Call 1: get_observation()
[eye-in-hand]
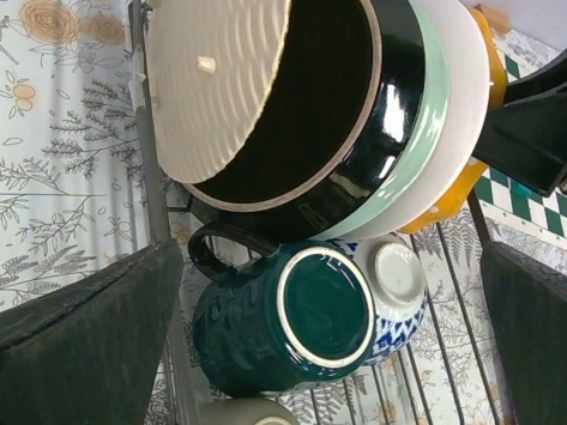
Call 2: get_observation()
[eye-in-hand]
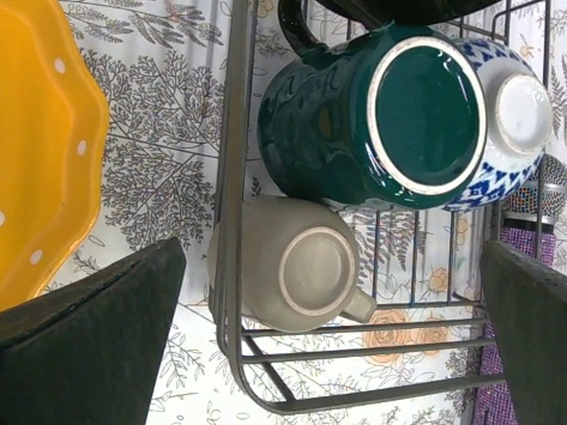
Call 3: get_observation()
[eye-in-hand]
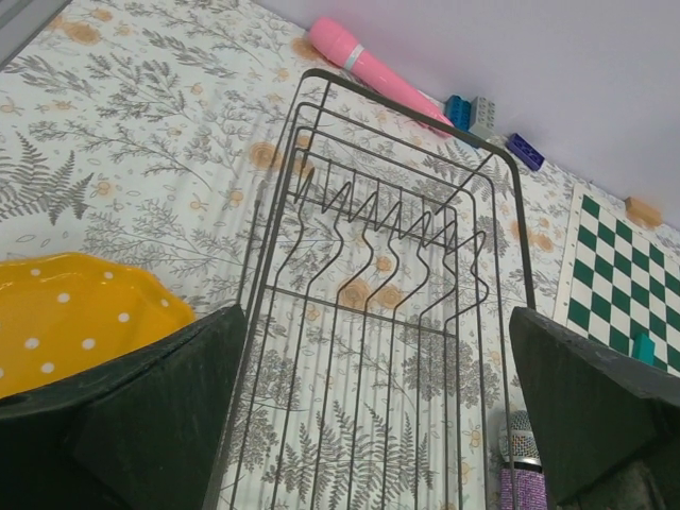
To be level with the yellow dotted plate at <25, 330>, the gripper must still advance 8.8 centimetres.
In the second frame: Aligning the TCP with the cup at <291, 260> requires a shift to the left.
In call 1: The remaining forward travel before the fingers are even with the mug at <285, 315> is 4.4 centimetres.
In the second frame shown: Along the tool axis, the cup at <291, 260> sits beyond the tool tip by 3.8 centimetres.
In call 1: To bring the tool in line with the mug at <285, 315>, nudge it left.
